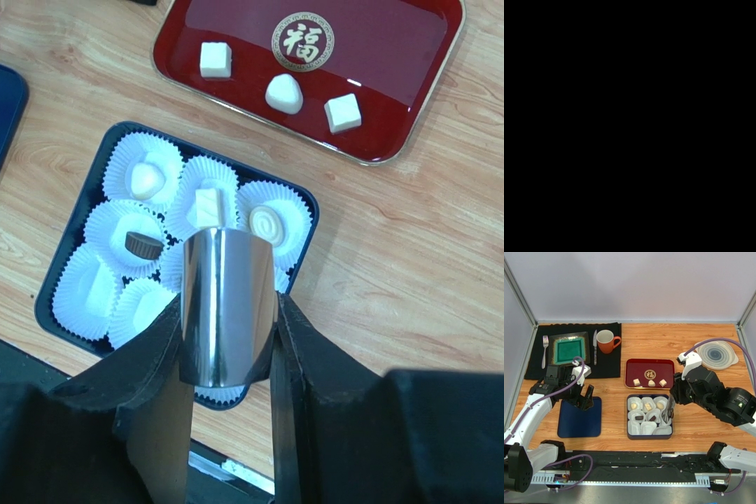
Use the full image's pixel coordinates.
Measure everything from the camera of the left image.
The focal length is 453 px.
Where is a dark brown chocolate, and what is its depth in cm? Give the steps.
Position in the image: (143, 246)
Edges: (125, 239), (160, 253)
Span in the image = sqrt((160 - 125)^2 + (253 - 239)^2) = 38 px
Actual span ≈ 3.4 cm
Depth = focal length * actual span / span in the image = 453 * 3.4 / 38 = 40.5 cm
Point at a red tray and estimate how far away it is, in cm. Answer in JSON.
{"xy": [403, 64], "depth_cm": 39.1}
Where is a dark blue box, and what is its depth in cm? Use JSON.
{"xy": [44, 299], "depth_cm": 37.0}
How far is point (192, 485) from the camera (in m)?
0.393
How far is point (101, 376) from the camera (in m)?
0.080
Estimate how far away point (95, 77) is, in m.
0.428
